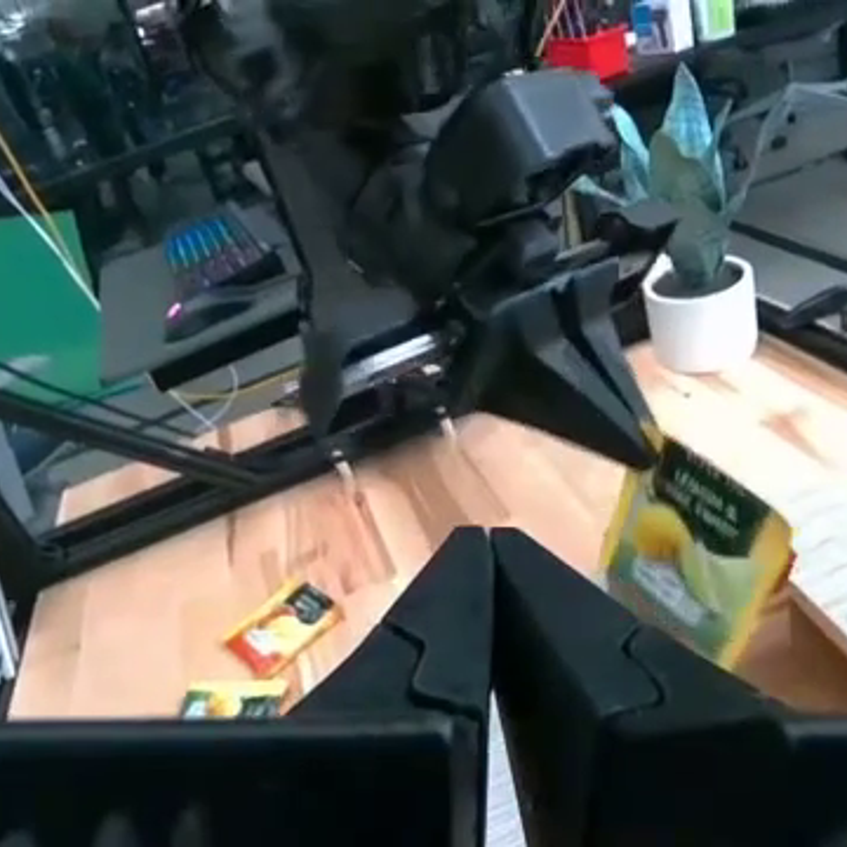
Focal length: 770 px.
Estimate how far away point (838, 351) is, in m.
0.639
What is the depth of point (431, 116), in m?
0.300
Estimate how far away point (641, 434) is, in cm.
27.4
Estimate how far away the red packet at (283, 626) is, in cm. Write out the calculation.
Actual span ≈ 7.3 cm
Opposite edges: (245, 660), (322, 593)
Span in pixels = √((322 − 245)² + (660 − 593)²) = 102 px
Distance from the camera = focal length × actual span / span in pixels = 770 × 7.3 / 102 = 55.1 cm
